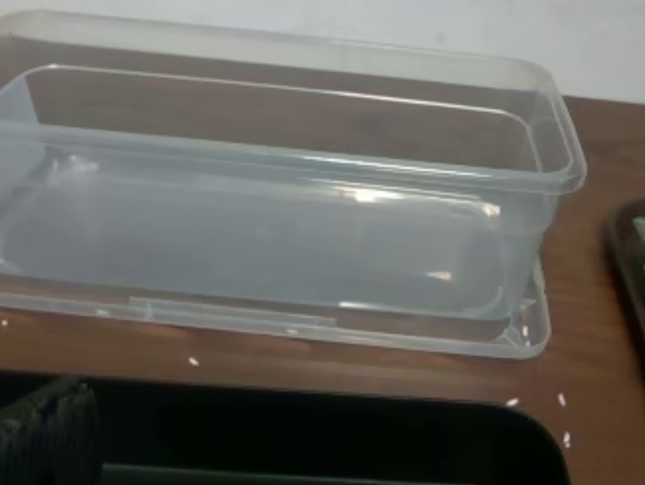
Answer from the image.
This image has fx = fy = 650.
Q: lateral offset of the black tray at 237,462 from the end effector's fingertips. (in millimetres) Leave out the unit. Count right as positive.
-63
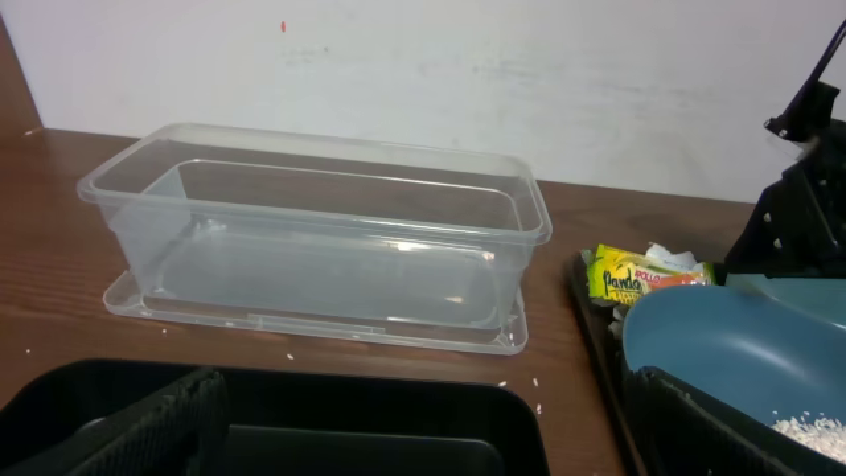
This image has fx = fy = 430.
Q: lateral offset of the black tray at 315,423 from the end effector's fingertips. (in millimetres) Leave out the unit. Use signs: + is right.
-65
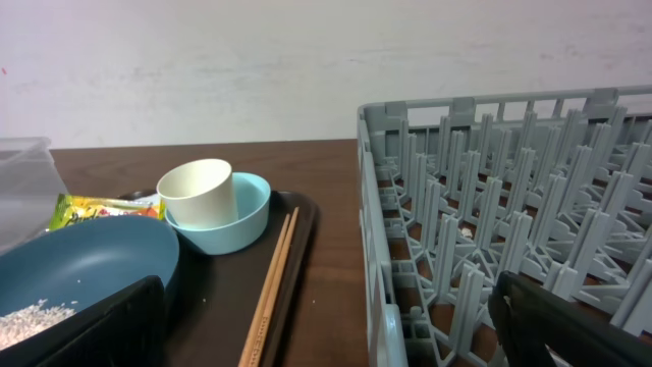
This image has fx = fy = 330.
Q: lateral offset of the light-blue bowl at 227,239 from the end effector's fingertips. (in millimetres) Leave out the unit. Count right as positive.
-102
